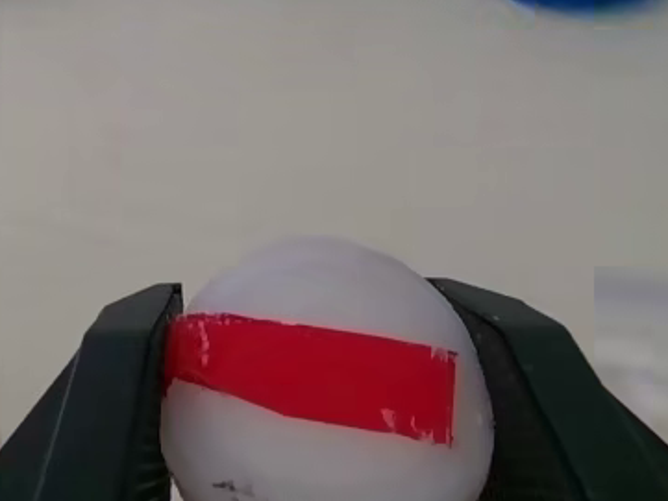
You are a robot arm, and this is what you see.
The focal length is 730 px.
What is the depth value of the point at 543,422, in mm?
68 mm
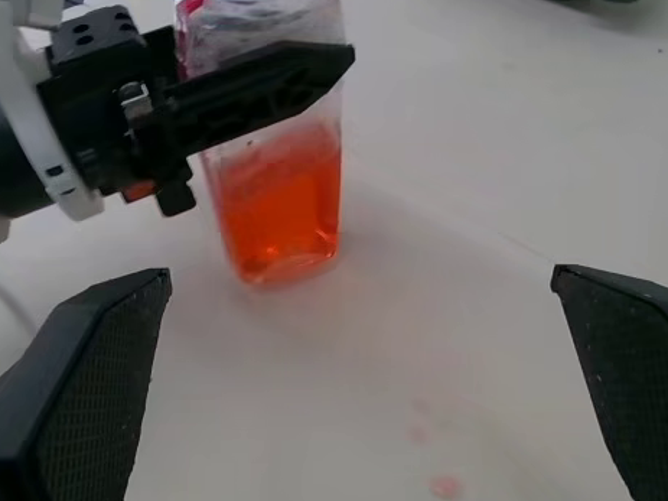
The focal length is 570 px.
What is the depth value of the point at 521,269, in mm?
285 mm
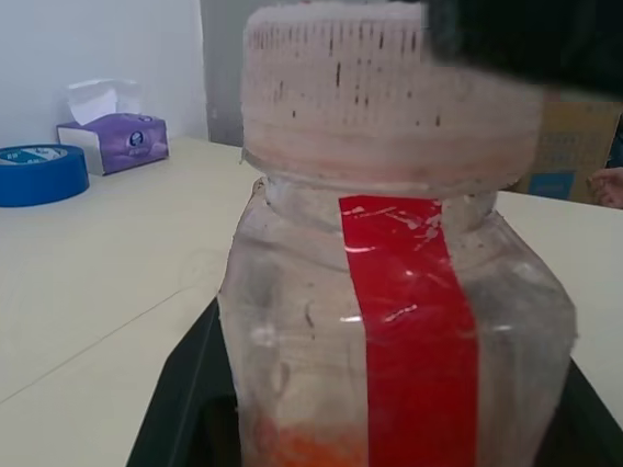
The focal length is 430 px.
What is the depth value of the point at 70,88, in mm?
586 mm
